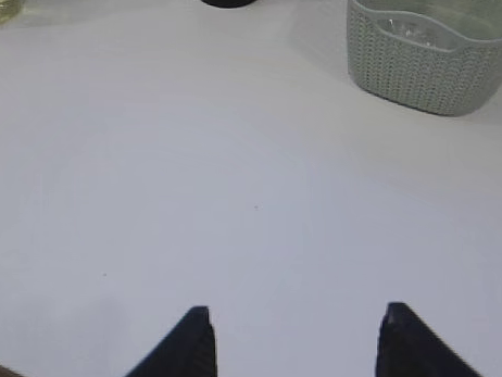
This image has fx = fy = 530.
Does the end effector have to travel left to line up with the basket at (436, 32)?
nope

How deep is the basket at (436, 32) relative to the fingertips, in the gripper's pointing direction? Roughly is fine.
0.34 m

